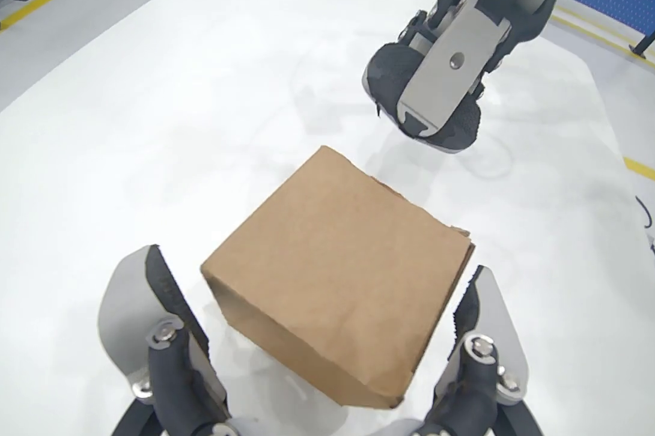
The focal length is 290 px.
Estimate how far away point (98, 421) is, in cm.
13.3
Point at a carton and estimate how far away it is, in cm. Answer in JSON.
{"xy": [335, 280], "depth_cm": 10.2}
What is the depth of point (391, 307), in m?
0.10
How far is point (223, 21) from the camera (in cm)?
30.3
